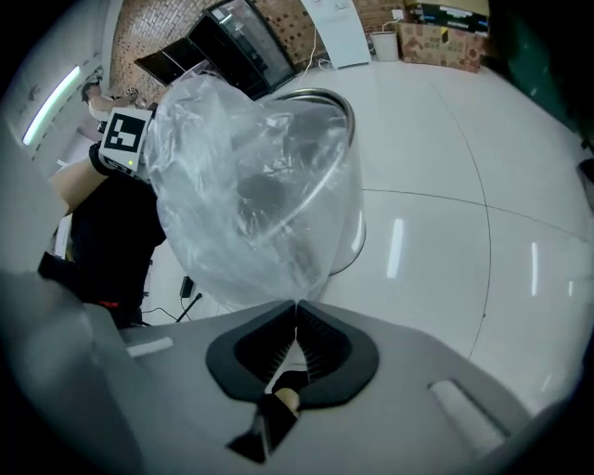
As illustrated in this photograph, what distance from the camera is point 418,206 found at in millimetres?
293

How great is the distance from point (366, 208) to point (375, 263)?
150 mm

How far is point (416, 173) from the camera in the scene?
313 millimetres

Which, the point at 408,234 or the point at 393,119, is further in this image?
the point at 393,119

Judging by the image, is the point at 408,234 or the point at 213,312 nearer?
the point at 408,234

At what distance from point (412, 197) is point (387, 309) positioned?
29.0 cm

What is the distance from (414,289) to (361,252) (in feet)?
0.505

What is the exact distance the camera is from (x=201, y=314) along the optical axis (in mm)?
531

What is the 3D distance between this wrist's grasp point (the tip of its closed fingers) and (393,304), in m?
0.295

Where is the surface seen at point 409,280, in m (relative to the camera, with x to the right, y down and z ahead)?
(0.256, 0.110, 0.261)

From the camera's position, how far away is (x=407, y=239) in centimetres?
28.7

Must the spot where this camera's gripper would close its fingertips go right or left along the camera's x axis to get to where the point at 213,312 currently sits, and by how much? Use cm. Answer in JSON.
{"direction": "left", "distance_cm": 35.6}

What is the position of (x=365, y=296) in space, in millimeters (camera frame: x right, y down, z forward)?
(160, 152, 297)

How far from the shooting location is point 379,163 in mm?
373

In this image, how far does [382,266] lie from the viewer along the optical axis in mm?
298

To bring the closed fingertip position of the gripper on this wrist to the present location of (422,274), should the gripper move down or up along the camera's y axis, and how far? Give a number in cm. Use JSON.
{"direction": "down", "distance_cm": 4.2}

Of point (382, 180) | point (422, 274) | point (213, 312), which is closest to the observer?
point (422, 274)

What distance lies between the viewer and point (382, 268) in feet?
0.976

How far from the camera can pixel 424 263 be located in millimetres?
255

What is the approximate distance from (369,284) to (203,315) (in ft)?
2.286

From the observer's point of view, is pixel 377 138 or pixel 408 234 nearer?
pixel 408 234

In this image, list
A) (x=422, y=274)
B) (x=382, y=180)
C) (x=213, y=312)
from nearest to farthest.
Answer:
(x=422, y=274) < (x=382, y=180) < (x=213, y=312)

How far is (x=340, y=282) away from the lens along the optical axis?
0.334 m

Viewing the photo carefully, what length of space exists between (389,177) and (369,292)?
0.319m

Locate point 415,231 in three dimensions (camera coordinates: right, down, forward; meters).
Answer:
(0.287, -0.002, 0.283)

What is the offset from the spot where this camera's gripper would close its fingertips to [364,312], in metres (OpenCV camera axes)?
(0.164, 0.135, 0.180)

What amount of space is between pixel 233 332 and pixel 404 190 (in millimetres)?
446
